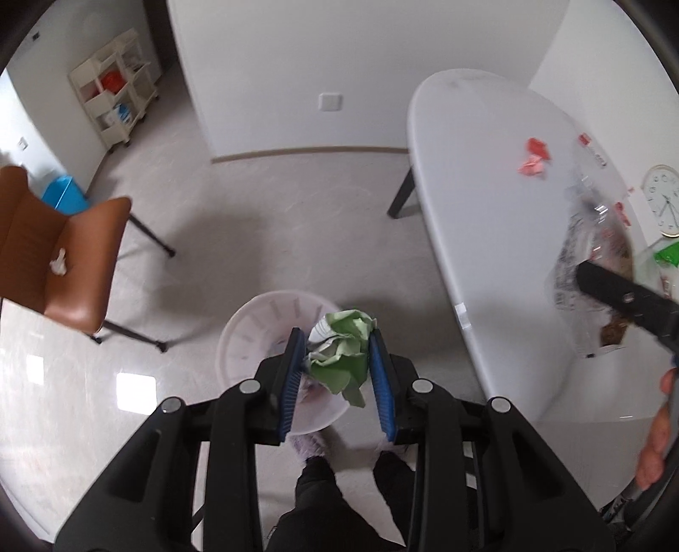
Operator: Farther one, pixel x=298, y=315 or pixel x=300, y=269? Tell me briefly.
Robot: Pixel x=300, y=269, I'd say.
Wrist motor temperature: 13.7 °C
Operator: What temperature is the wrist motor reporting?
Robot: 13.7 °C
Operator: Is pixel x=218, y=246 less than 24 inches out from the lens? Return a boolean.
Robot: False
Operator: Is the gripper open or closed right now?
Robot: Closed on an object
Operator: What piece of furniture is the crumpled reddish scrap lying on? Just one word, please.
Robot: Table
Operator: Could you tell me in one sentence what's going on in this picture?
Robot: A gripper holds a crumpled green piece of what looks like paper above a round white bin on a pale floor, with a white table to the right and a brown chair to the left.
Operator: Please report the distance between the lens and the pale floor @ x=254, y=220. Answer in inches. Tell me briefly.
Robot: Close to 44.2 inches.
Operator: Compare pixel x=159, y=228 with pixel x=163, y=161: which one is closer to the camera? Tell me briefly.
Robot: Should be pixel x=159, y=228.
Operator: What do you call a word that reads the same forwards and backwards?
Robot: A palindrome
